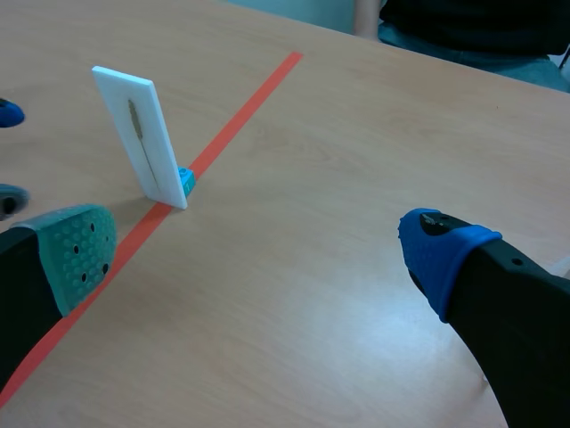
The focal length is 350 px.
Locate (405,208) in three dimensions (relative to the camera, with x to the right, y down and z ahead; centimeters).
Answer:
(12.4, -0.4, 37.6)

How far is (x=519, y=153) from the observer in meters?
0.432

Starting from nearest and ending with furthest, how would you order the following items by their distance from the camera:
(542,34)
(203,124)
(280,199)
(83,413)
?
(83,413), (280,199), (203,124), (542,34)

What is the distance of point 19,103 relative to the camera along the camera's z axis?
1.486 ft

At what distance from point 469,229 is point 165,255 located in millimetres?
294

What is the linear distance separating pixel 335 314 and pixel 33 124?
17.01 inches

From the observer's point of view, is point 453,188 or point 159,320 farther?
point 453,188

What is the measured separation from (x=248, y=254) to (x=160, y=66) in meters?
0.344

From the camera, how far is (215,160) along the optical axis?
0.405m

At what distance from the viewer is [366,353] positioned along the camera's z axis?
288mm

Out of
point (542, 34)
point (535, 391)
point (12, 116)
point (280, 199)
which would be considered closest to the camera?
point (535, 391)

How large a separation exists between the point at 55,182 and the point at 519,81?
643mm

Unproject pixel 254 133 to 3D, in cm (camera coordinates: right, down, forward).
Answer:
(-4.5, -9.8, 43.3)

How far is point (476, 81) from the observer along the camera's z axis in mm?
516

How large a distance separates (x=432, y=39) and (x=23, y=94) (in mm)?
771

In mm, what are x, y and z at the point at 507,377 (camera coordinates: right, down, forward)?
(50, 38, 79)

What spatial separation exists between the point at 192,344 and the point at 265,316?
2.52 inches

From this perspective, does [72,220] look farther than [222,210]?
No

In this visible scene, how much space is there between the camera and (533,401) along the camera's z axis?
0.236ft

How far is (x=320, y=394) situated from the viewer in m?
0.269

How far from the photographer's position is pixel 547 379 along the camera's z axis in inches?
2.69

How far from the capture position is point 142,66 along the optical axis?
50.8 cm

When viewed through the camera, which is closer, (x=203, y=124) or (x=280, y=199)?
(x=280, y=199)
